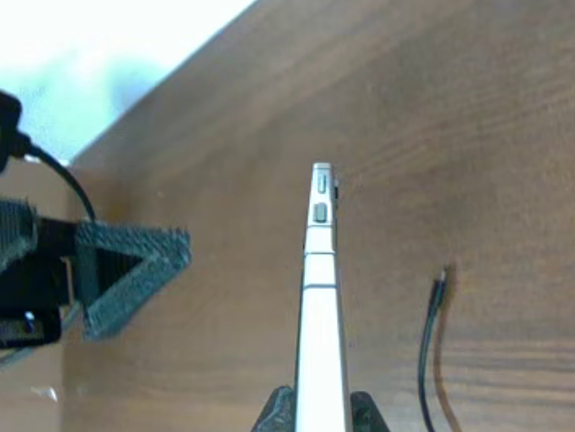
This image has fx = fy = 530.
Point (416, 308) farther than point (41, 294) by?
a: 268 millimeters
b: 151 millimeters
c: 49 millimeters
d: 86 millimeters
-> d
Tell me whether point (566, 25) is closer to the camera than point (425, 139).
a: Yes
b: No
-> a
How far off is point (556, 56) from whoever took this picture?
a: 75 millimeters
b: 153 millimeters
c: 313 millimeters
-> c
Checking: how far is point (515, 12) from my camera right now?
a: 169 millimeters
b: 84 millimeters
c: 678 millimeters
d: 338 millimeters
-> d
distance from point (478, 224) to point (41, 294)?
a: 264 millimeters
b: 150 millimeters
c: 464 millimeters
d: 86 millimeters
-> a
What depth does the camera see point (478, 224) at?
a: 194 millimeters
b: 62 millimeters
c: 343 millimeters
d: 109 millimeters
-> c
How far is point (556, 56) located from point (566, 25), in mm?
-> 19 millimeters
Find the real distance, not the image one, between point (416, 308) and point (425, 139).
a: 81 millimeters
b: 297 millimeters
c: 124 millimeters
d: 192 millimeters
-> c
